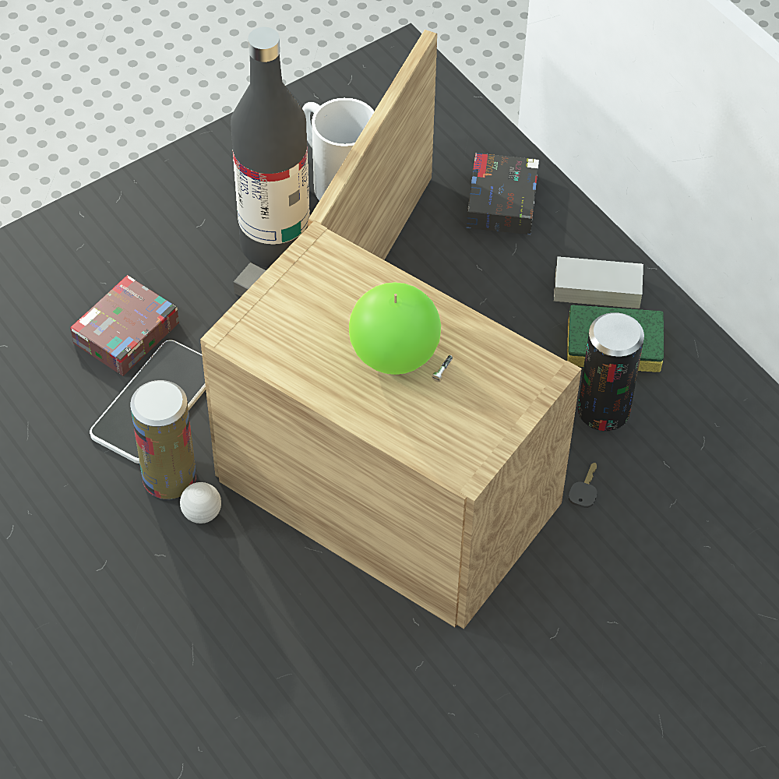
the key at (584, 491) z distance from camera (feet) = 6.5
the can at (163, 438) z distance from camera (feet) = 6.1
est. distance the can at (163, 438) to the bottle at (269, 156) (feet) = 1.0
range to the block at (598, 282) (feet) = 6.9
